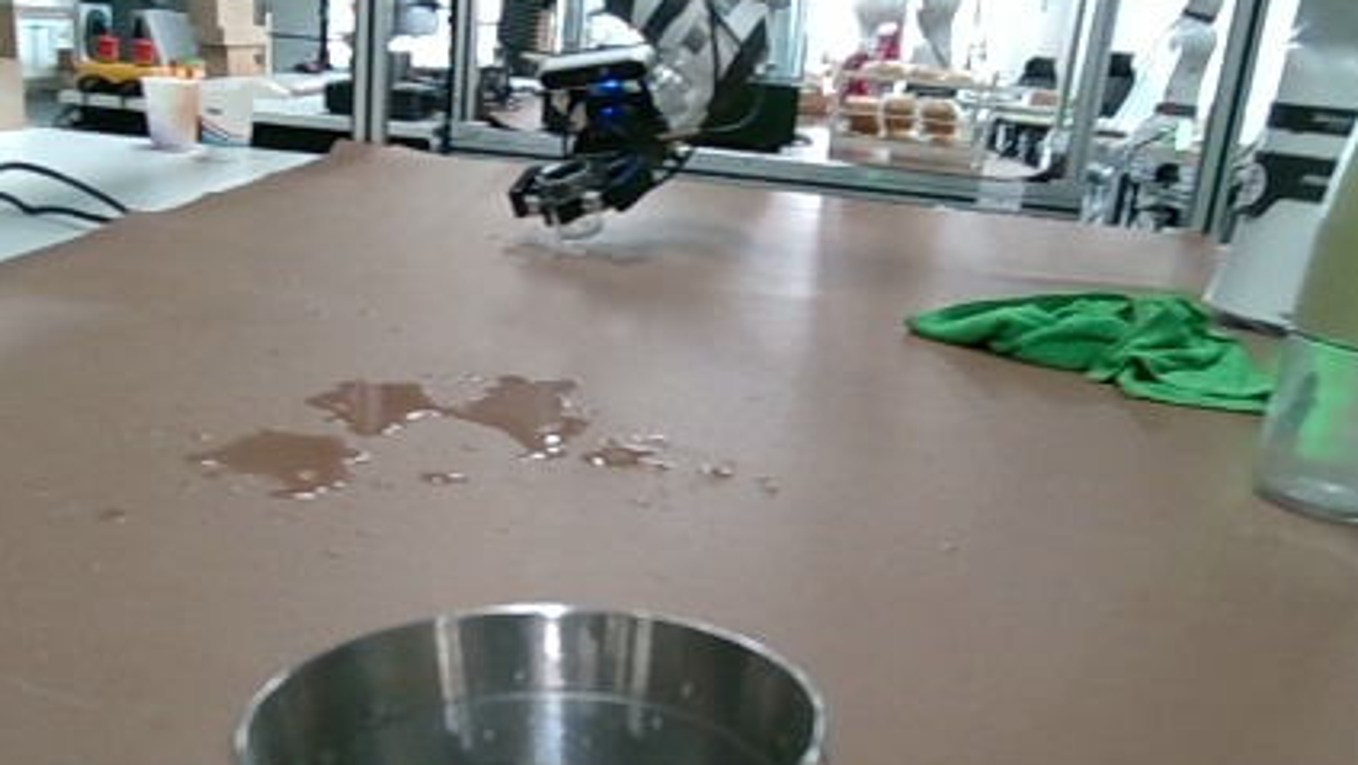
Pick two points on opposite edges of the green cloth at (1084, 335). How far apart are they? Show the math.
Actual size ≈ 22.7 cm
Endpoints: (925, 311), (1248, 361)
Size in pixels = √((1248 − 925)² + (361 − 311)²) = 327 px
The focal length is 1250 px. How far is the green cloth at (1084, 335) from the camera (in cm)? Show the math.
Depth = focal length × actual size ÷ size in pixels = 1250 × 22.7 ÷ 327 = 86.8 cm
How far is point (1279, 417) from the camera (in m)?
0.618
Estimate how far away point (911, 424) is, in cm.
68.5
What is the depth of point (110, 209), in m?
1.146
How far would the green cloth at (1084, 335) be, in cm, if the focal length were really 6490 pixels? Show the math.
Depth = focal length × actual size ÷ size in pixels = 6490 × 22.7 ÷ 327 = 450.5 cm
